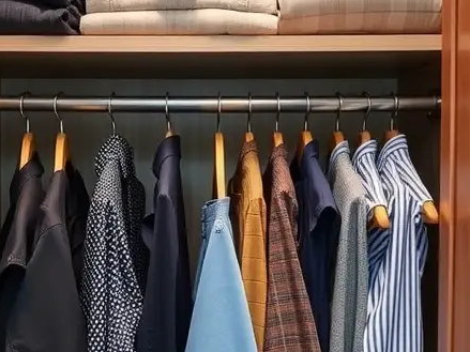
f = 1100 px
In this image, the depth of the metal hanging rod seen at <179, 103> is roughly 2.26 meters.
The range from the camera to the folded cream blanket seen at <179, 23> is 2.15 meters.
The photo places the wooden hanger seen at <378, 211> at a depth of 2.11 meters.
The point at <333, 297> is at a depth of 2.17 meters.
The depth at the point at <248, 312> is 2.11 meters.
